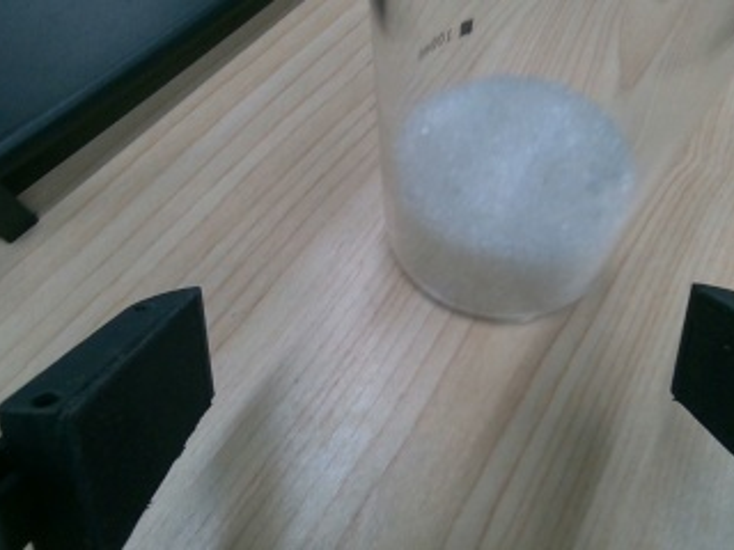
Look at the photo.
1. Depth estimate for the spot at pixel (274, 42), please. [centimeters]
roughly 9.1cm
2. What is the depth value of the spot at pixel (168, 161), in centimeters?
roughly 7.7cm
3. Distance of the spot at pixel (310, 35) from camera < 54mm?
nope
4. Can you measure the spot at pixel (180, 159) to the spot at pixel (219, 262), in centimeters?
roughly 2.1cm
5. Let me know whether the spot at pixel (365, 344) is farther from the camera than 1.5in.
yep
